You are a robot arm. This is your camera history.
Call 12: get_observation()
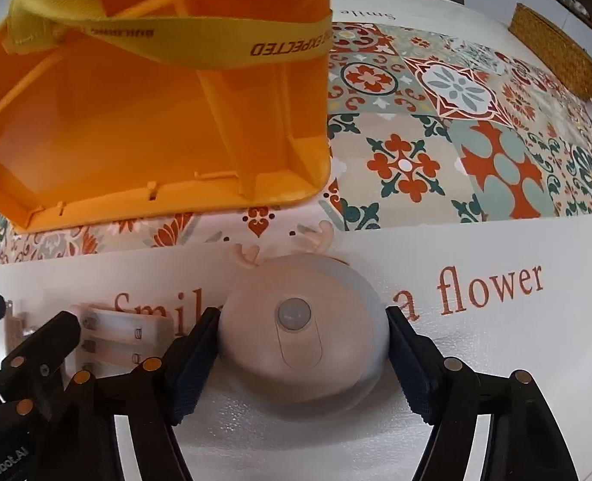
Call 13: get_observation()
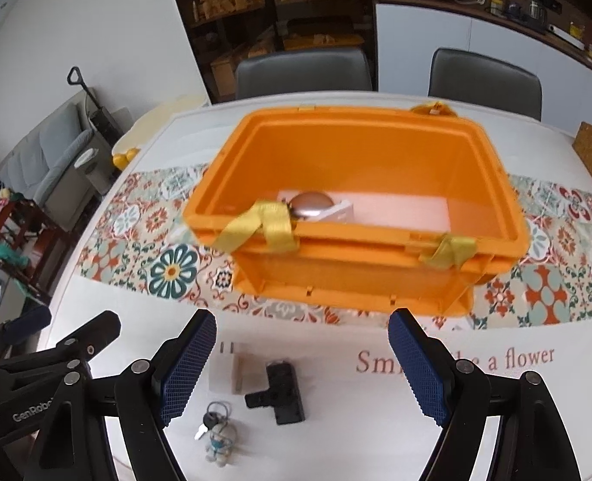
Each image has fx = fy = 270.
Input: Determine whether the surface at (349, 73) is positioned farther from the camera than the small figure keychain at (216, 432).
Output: yes
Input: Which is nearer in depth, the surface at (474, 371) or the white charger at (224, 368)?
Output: surface at (474, 371)
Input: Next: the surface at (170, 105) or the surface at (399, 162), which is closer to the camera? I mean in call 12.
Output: surface at (170, 105)
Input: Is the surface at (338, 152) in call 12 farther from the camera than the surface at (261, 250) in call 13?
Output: no
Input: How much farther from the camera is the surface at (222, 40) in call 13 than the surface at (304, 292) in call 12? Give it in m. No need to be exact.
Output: 0.96
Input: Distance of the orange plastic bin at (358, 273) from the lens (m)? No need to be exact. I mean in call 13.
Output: 0.24
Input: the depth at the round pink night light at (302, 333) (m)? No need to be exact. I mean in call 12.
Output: 0.09
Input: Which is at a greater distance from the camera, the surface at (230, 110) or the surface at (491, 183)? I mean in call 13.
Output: surface at (230, 110)
